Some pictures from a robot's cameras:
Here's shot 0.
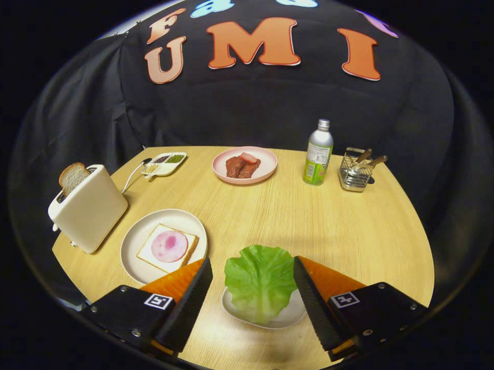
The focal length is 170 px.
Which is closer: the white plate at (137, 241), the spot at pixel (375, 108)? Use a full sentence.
Between the white plate at (137, 241) and the spot at pixel (375, 108), the one that comes first in depth is the white plate at (137, 241).
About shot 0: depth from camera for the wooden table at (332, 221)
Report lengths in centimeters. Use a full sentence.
The depth at the wooden table at (332, 221) is 33.1 centimeters.
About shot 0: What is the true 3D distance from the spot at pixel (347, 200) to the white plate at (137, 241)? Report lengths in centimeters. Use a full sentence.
The actual distance between the spot at pixel (347, 200) and the white plate at (137, 241) is close to 51.6 centimeters.
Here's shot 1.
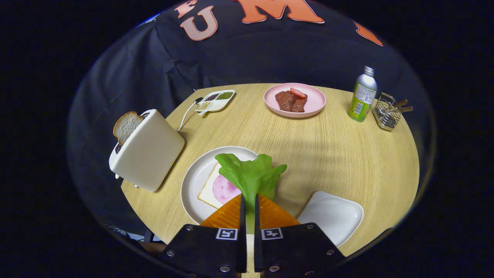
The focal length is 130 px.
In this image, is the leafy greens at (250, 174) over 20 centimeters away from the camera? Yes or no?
No
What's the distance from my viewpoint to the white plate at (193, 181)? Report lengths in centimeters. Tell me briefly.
The white plate at (193, 181) sits 25.6 centimeters from the camera.
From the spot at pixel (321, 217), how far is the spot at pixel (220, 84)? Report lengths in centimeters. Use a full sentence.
The vector from the spot at pixel (321, 217) to the spot at pixel (220, 84) has a length of 96.7 centimeters.
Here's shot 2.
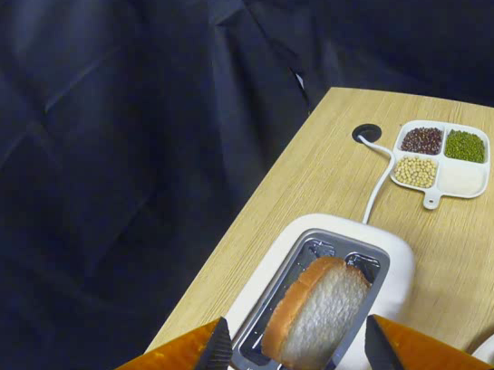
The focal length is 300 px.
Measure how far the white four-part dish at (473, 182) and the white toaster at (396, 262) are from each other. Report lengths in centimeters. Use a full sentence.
Measured in 3D, the distance from the white four-part dish at (473, 182) to the white toaster at (396, 262) is 26.9 centimeters.
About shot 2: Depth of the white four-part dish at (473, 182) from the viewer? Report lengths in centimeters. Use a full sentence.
Seen from the camera, the white four-part dish at (473, 182) lies at a depth of 33.5 centimeters.
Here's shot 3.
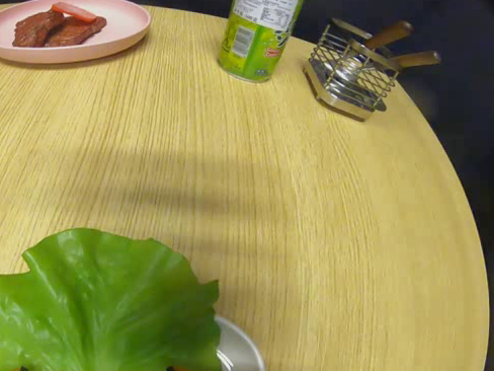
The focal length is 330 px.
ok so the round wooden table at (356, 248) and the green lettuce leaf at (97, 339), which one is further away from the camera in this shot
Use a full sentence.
Comparing the green lettuce leaf at (97, 339) and the round wooden table at (356, 248), the more distant object is the round wooden table.
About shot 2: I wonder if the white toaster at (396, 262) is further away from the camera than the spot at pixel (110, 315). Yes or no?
No
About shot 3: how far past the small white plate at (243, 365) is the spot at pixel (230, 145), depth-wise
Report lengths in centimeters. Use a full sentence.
The front-to-back separation from the small white plate at (243, 365) back to the spot at pixel (230, 145) is 11.2 centimeters.
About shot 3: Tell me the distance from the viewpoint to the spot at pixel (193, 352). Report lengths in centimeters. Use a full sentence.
The z-distance from the camera to the spot at pixel (193, 352) is 13.5 centimeters.
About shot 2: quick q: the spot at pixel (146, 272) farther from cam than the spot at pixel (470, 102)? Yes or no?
Yes
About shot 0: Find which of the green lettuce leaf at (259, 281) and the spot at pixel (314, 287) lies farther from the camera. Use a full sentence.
Measured from the camera, the farther of the green lettuce leaf at (259, 281) and the spot at pixel (314, 287) is the green lettuce leaf at (259, 281).
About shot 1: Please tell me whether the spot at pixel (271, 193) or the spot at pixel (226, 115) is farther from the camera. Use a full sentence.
When the spot at pixel (271, 193) and the spot at pixel (226, 115) are compared by camera distance, the farther is the spot at pixel (226, 115).
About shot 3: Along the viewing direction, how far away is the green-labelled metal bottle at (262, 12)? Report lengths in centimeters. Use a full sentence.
The depth of the green-labelled metal bottle at (262, 12) is 27.2 centimeters.
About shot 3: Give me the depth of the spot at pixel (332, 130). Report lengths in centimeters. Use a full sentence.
Looking through the camera, the spot at pixel (332, 130) is about 34.4 centimeters away.
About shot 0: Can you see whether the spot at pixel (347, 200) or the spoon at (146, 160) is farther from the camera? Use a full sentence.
Of the spot at pixel (347, 200) and the spoon at (146, 160), the camera is farther from the spoon at (146, 160).
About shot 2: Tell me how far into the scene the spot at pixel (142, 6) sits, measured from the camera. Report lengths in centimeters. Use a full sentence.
Relative to the camera, the spot at pixel (142, 6) sits at a depth of 59.9 centimeters.
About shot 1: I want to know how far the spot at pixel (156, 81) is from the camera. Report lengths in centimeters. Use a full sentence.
The depth at the spot at pixel (156, 81) is 65.8 centimeters.
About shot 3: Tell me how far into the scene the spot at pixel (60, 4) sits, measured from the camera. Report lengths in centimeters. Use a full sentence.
The range from the camera to the spot at pixel (60, 4) is 30.0 centimeters.
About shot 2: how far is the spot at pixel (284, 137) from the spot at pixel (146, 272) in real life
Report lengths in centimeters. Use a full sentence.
The segment joining the spot at pixel (146, 272) and the spot at pixel (284, 137) has a length of 67.3 centimeters.
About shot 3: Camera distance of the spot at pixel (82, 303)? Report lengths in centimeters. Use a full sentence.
By my estimate, the spot at pixel (82, 303) is 12.1 centimeters from the camera.
